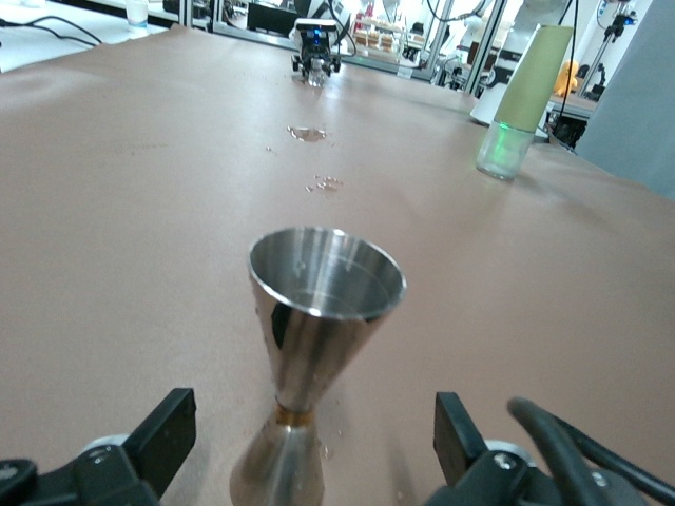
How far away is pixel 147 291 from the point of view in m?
0.271

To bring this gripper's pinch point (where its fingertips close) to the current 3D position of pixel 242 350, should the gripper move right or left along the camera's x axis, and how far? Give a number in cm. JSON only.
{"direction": "left", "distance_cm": 4.9}

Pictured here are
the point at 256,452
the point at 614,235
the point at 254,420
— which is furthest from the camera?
the point at 614,235

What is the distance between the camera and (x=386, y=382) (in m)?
0.249

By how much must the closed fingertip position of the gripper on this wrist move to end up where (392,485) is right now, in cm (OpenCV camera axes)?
(3.5, 4.7, 3.0)

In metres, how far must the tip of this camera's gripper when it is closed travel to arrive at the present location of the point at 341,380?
0.079

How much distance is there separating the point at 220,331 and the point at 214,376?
3.6cm

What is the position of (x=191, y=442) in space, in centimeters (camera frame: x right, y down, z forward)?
(-5.5, 6.8, 14.8)

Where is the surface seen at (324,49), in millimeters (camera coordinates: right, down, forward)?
(-45, -565, 1102)

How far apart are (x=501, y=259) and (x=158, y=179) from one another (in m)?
0.363

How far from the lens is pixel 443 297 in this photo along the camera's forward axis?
342mm

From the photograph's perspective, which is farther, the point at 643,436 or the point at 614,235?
the point at 614,235

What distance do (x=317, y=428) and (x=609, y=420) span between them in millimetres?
192

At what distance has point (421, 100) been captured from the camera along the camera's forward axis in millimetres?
1259

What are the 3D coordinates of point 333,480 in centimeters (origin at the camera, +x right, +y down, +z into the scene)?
(-0.3, 10.4, 19.0)

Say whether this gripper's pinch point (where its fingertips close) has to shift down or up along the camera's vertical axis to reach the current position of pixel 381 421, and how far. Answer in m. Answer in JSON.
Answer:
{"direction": "down", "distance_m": 0.028}

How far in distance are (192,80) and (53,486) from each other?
873 millimetres

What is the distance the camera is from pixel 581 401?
271 mm

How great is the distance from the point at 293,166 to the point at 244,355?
339 millimetres

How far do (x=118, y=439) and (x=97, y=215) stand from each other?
22.1cm

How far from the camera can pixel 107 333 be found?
0.764 feet

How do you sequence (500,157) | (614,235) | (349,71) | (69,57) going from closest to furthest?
(614,235)
(500,157)
(69,57)
(349,71)

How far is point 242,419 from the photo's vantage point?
20.6cm

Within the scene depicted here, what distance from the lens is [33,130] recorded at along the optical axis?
449 mm

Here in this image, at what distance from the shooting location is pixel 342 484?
0.189 m

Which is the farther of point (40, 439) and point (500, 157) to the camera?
point (500, 157)

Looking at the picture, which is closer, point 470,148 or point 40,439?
point 40,439
